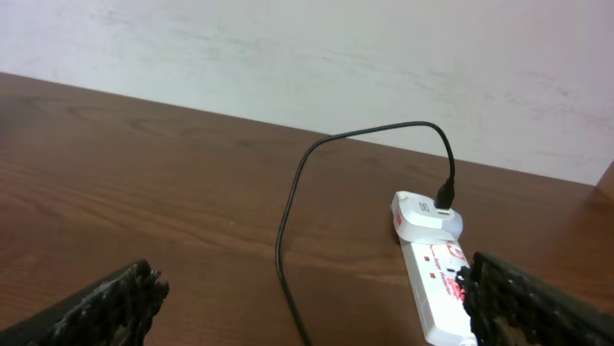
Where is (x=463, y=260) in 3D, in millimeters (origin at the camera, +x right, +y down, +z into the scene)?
(172, 97, 334)

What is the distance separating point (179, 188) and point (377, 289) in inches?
10.61

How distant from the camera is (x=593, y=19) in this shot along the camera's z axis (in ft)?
1.62

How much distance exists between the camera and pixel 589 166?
0.61 metres

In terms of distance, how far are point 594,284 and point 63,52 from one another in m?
0.93

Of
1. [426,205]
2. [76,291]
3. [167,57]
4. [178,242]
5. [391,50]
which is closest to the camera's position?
[76,291]

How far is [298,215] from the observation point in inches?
15.62

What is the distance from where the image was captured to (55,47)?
599 millimetres

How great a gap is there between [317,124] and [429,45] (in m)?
0.24

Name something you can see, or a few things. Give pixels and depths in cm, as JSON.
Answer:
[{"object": "pale wall", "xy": [307, 58], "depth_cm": 56.5}, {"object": "socket", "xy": [436, 279], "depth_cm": 30.4}]

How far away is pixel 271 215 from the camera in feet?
1.27

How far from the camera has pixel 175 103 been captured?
0.63 m

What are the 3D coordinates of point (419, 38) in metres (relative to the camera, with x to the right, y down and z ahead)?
(0.199, -0.227, 0.532)

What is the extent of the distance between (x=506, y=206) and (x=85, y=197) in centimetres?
60.2

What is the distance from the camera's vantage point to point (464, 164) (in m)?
0.62

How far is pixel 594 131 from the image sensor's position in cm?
57.7

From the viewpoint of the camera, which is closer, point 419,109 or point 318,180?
point 318,180

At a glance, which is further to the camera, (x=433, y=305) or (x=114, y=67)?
(x=114, y=67)
